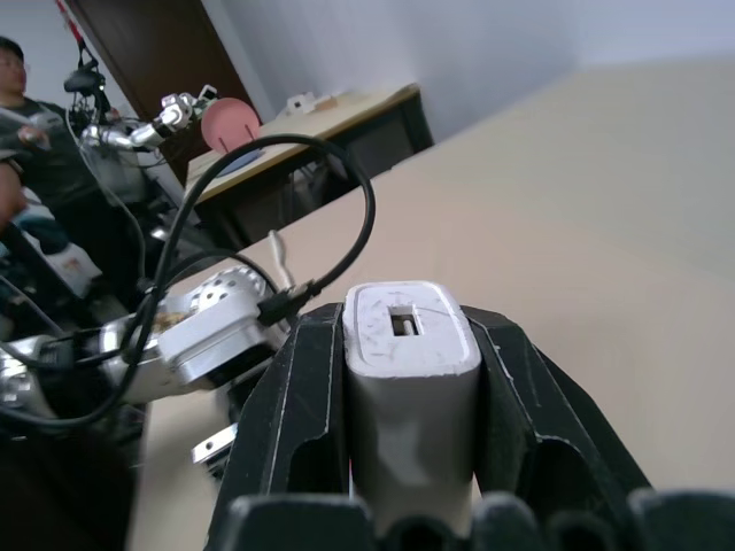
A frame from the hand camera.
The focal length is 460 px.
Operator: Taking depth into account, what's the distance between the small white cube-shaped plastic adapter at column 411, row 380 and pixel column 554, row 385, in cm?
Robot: 2.0 cm
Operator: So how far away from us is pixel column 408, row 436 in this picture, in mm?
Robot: 71 mm
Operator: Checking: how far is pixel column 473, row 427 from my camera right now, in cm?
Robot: 7.3 cm
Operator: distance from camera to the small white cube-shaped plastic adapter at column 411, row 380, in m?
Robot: 0.067 m
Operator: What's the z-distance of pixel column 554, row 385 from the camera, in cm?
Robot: 6.5 cm
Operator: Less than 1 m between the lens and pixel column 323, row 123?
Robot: no
